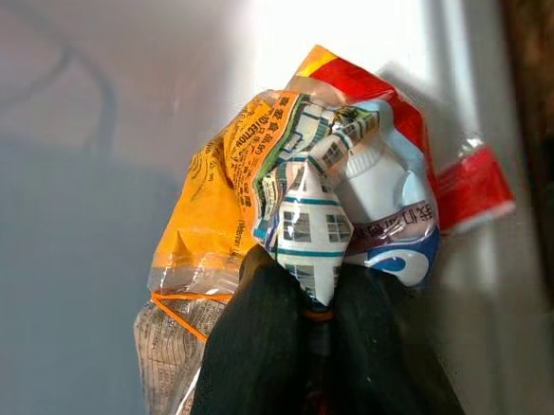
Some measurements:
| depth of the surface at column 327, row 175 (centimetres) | 7.4 |
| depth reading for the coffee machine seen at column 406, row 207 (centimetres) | not found |
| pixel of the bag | column 330, row 208 |
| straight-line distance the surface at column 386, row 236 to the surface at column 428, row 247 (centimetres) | 0.8 |
